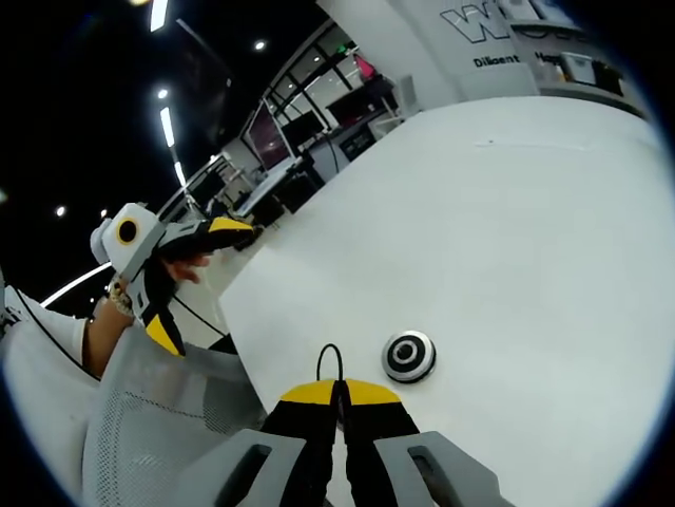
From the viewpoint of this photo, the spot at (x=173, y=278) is 23.0 cm away.
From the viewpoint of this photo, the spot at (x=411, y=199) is 33.8 cm away.
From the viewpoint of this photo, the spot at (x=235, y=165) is 476.3 cm away.
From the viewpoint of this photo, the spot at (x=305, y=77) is 284.1 cm away.
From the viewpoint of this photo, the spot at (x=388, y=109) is 186.2 cm away.
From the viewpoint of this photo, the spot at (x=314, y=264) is 35.8 cm away.
